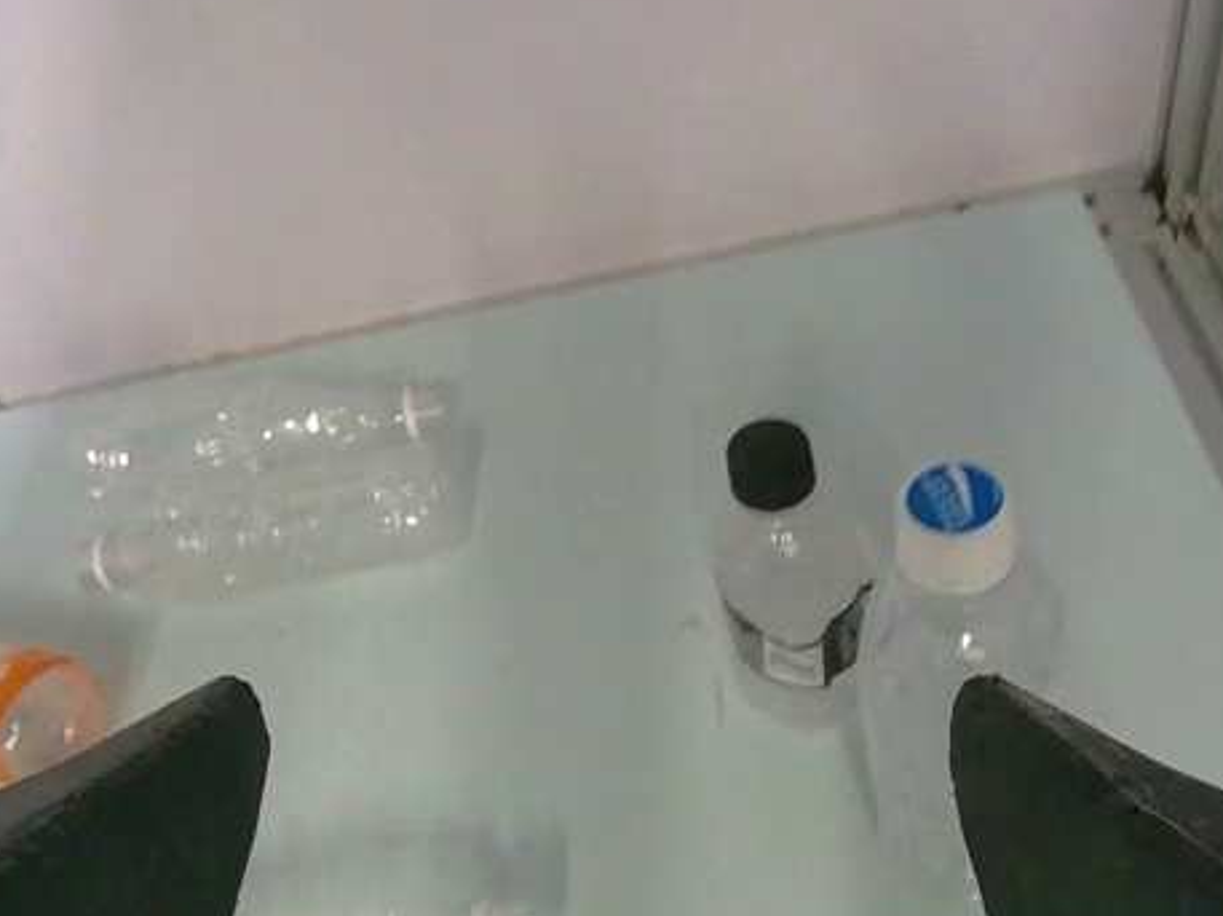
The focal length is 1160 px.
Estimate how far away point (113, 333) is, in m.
0.779
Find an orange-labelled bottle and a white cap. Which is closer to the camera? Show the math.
Orange-labelled bottle: at (4, 703), depth ≈ 53.8 cm
White cap: at (956, 531), depth ≈ 28.8 cm
Compare the depths: 28.8 < 53.8
Answer: white cap
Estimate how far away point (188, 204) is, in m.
0.706
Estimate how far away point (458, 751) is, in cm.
53.8
